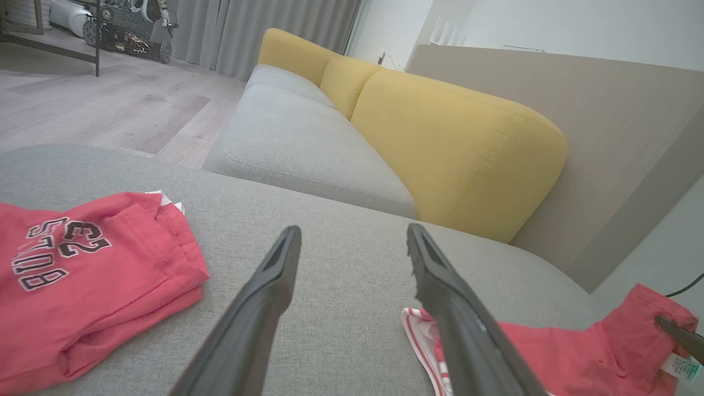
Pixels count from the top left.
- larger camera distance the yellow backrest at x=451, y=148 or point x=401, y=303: The yellow backrest at x=451, y=148
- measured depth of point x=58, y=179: 28.4cm
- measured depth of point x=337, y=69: 212.1cm
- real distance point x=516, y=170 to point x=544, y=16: 100.4cm
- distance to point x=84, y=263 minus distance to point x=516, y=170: -50.8cm
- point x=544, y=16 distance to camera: 115.9cm
